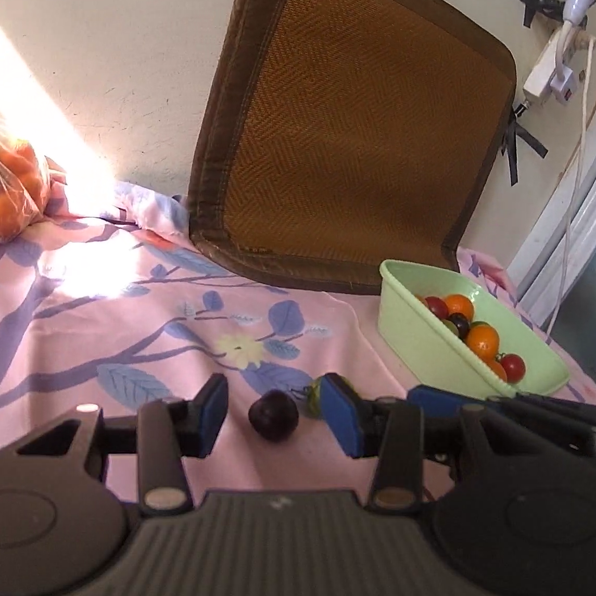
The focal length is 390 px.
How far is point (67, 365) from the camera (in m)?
0.167
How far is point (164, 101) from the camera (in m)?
0.298
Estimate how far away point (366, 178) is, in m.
0.402
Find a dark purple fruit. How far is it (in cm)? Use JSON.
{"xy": [274, 415], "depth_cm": 17.7}
